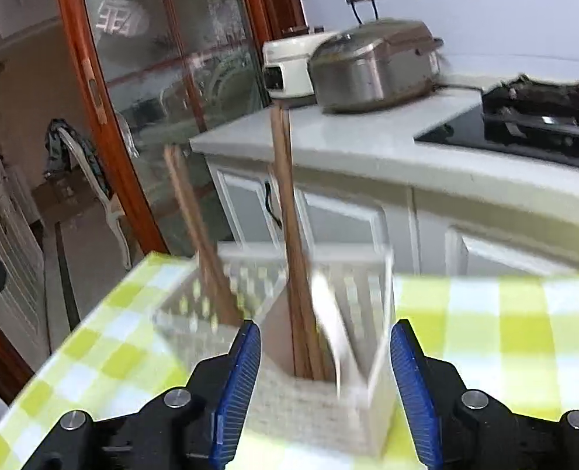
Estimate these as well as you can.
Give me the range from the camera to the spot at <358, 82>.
About 76.1 centimeters
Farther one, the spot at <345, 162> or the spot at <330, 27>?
The spot at <330, 27>
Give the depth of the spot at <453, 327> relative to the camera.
About 33.1 centimeters
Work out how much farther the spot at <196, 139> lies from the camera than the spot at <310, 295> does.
About 84.7 centimeters
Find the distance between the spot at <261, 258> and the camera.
About 26.3 centimeters
